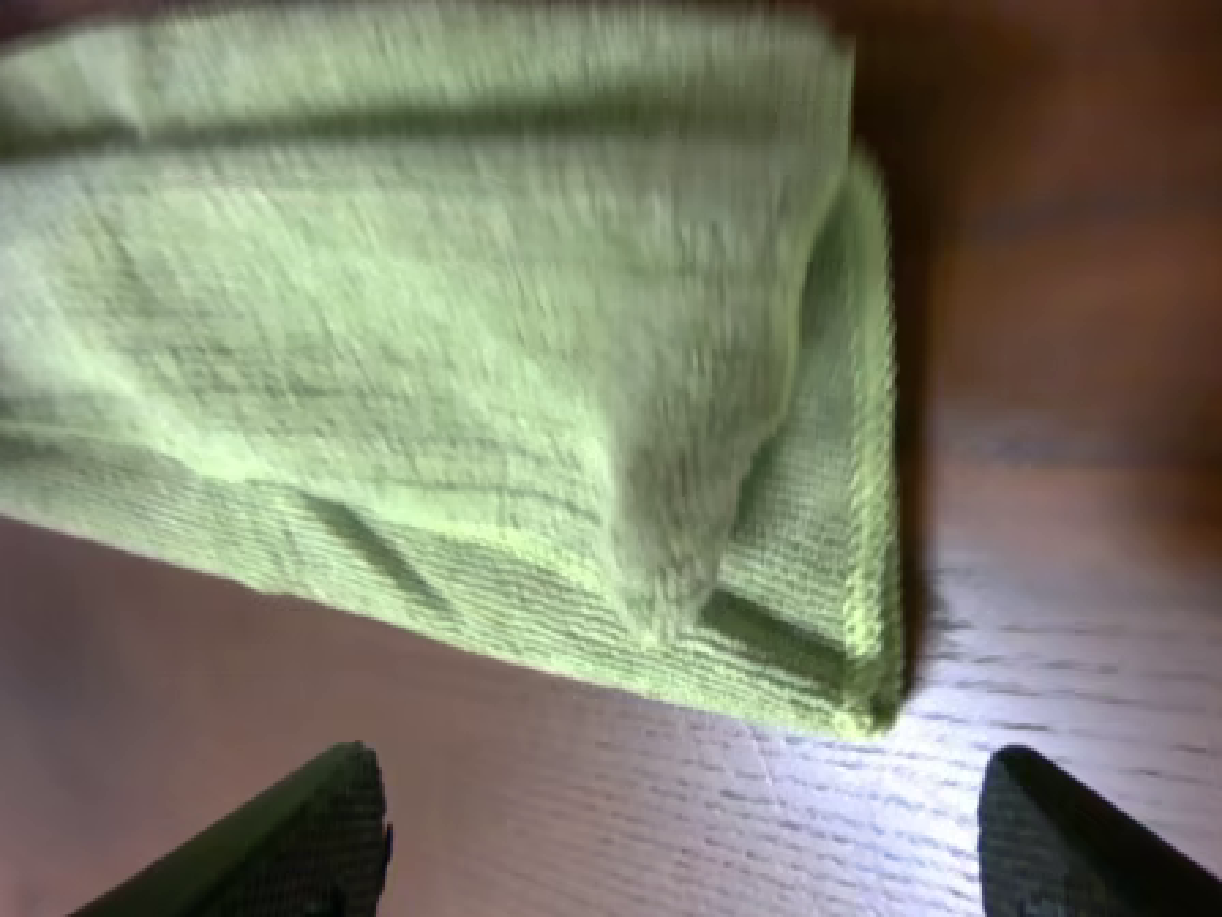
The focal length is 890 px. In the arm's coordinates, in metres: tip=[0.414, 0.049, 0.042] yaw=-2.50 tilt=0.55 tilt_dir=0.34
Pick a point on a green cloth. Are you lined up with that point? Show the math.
Green cloth: at (429, 358)
Spot straight below the gripper: (815, 663)
Error right in the image ≈ -0.066 m
Error up in the image ≈ 0.040 m
Image right, in the arm's axes = (cos(yaw), sin(yaw)) = (cos(-2.50), sin(-2.50)) = (-0.801, -0.598)
Image up, in the arm's axes = (-sin(yaw), cos(yaw)) = (0.598, -0.801)
Move = error right × image right + error up × image up = -0.066 × (-0.801, -0.598) + 0.040 × (0.598, -0.801) = (0.077, 0.007) m
Goal = tip + move = (0.414, 0.049) + (0.077, 0.007) = (0.491, 0.056) m
Length of the move = √(0.077² + 0.007²) = 0.077 m
Lined up (within 0.02 m)? 0.077 ≥ 0.02, so no
